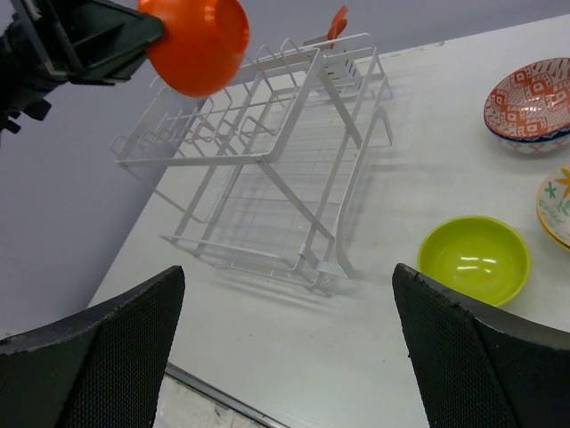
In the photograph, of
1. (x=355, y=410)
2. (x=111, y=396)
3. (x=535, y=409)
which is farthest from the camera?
(x=355, y=410)

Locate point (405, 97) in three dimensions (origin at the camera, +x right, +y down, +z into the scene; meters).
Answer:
(0.204, -0.219, 0.628)

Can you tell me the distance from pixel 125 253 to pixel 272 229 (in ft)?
1.40

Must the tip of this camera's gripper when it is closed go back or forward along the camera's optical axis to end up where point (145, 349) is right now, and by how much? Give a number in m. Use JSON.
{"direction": "back", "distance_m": 0.042}

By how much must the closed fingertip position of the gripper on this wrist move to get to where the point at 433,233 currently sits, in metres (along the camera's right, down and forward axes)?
(0.168, -0.002, 0.264)

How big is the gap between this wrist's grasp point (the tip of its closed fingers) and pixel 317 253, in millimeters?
405

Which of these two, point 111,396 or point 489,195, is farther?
point 489,195

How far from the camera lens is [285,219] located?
0.62 metres

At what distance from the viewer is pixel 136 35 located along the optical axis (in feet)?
0.94

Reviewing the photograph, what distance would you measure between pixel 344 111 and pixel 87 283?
73.2cm

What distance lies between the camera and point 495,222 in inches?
15.04

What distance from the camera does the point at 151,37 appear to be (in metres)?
0.28

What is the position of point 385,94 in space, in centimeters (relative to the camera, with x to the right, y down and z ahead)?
(17.1, -22.9, 64.2)

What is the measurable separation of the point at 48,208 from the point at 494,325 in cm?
90.0

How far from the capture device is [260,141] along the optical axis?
782 mm

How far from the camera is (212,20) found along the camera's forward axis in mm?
290

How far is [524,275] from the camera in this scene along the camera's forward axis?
0.35 meters

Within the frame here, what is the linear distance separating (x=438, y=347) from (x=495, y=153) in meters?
0.47

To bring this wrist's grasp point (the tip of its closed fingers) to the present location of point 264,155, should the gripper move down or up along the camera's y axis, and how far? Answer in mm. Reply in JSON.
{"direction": "up", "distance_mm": 80}

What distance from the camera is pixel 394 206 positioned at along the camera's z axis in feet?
1.73

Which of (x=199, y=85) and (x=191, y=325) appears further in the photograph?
(x=191, y=325)

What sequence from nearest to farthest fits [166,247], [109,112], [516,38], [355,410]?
[355,410] < [516,38] < [166,247] < [109,112]

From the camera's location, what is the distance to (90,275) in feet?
2.76

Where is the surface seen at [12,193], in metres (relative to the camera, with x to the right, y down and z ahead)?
(-0.574, -0.053, 0.710)

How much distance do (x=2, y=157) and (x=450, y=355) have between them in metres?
0.88

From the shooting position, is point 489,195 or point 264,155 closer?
point 264,155

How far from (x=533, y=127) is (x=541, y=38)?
0.666ft
